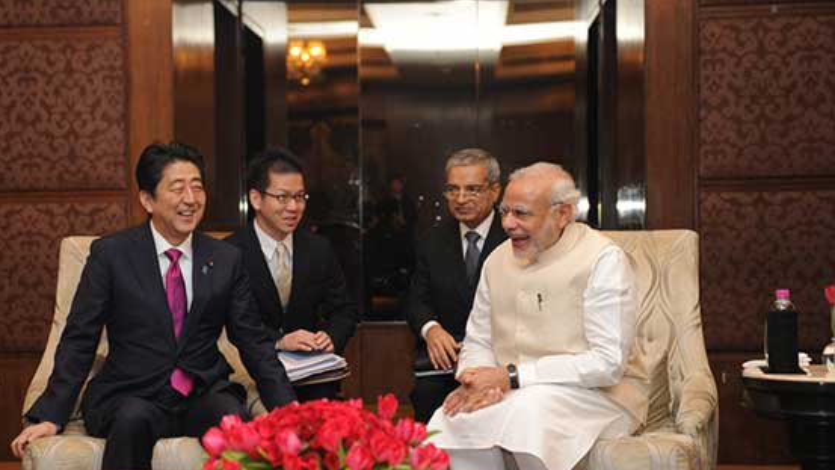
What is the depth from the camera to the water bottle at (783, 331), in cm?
358.8
